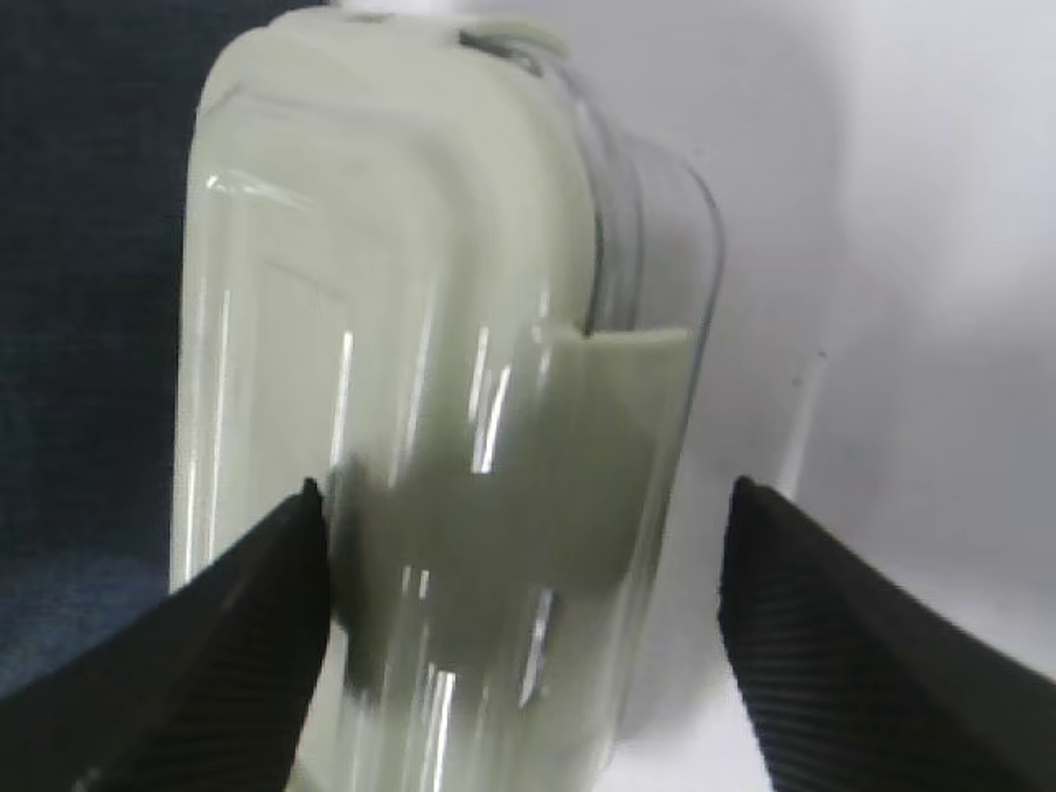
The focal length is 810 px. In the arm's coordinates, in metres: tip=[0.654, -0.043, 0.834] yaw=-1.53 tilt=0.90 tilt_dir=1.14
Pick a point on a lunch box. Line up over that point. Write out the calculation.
Lunch box: at (447, 411)
Spot straight below the gripper: (523, 535)
Gap right in the picture ~ 0.009 m, after correcting for the viewing angle (in raw pixels, the point is left of the landing spot)
Gap up in the picture ~ 0.022 m
Picture right, in the arm's axes = (cos(yaw), sin(yaw)) = (cos(-1.53), sin(-1.53)) = (0.041, -0.999)
Picture up, in the arm's axes = (-sin(yaw), cos(yaw)) = (0.999, 0.041)
Move = gap right * picture right + gap up * picture up = 0.009 * (0.041, -0.999) + 0.022 * (0.999, 0.041) = (0.022, -0.008) m
Goal = tip + move = (0.654, -0.043) + (0.022, -0.008) = (0.676, -0.051) m
Length of the move = sqrt(0.022**2 + (-0.008)**2) = 0.023 m
Already lined up (within 0.02 m)? 0.023 >= 0.02, so no
